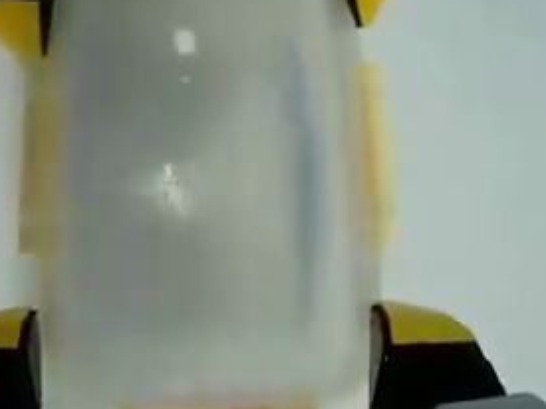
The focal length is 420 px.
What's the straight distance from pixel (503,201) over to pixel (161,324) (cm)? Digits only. 21
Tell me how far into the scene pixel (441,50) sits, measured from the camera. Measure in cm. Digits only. 24
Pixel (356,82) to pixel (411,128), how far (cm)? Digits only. 5
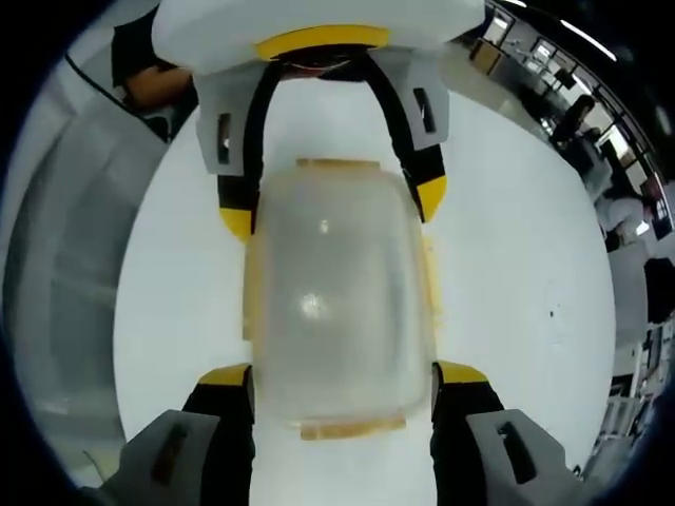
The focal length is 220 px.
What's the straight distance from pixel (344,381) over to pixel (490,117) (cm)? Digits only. 60
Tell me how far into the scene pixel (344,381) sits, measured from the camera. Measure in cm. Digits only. 14
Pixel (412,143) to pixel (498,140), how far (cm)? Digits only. 41
